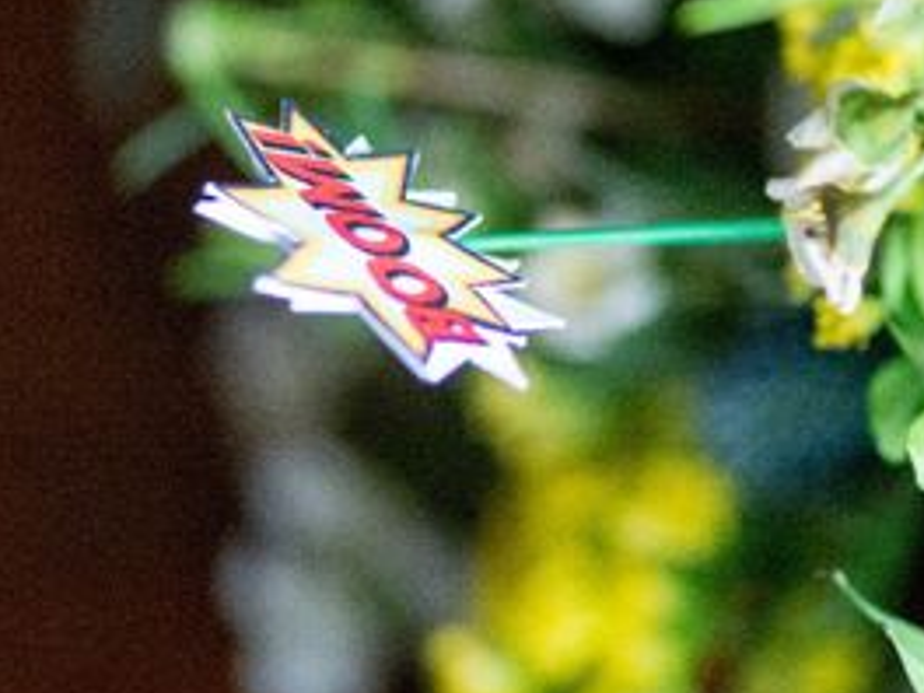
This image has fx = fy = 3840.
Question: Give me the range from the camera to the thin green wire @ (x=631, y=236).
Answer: 13.4 inches

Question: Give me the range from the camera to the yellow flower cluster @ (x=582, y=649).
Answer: 17.9 inches

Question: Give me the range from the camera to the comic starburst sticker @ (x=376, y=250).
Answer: 12.8 inches

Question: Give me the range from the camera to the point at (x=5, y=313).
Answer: 20.2 inches

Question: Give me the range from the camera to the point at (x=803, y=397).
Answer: 16.1 inches

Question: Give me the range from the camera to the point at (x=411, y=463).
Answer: 19.5 inches

